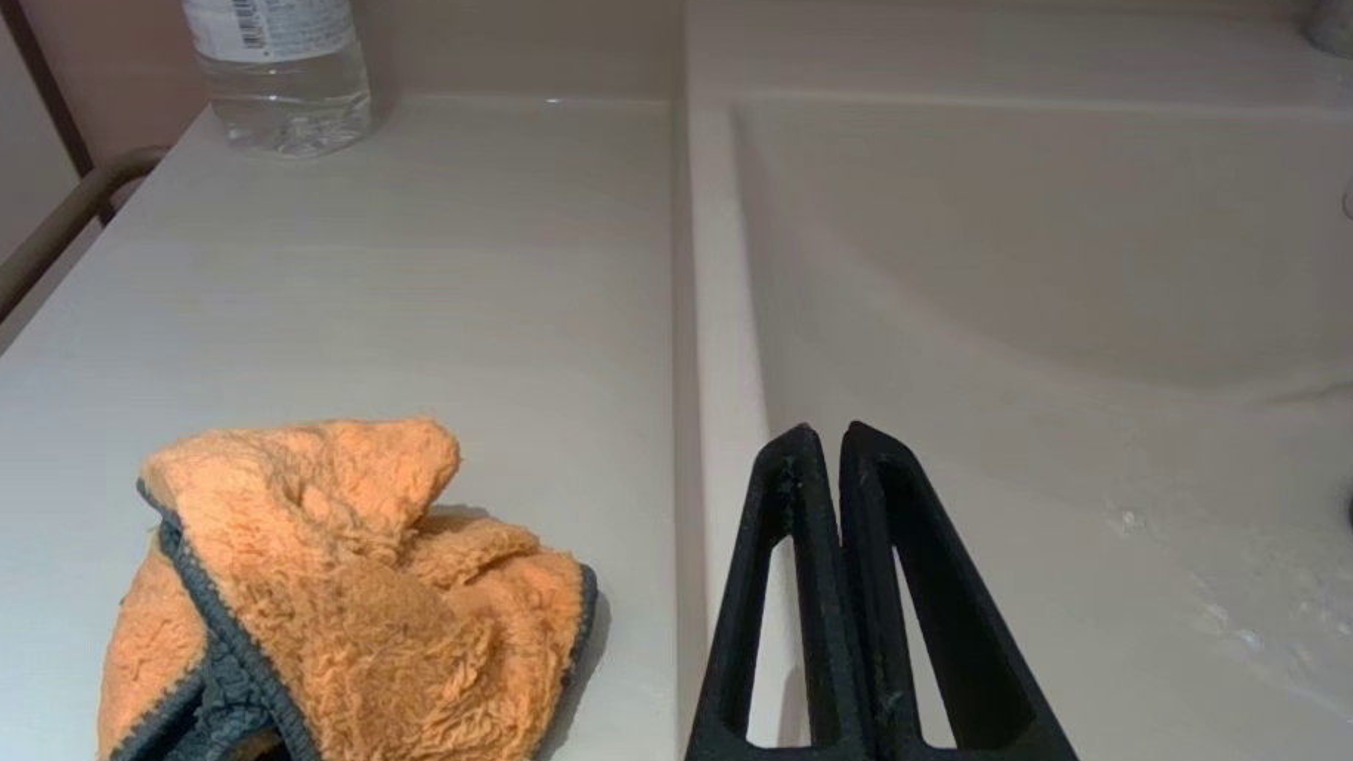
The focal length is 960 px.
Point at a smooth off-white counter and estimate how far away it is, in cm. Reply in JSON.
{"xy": [420, 296], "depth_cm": 35.7}
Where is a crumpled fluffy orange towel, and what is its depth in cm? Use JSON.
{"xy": [361, 622], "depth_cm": 17.7}
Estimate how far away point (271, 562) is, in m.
0.171
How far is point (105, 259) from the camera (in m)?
0.363
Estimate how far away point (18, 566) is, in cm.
24.8
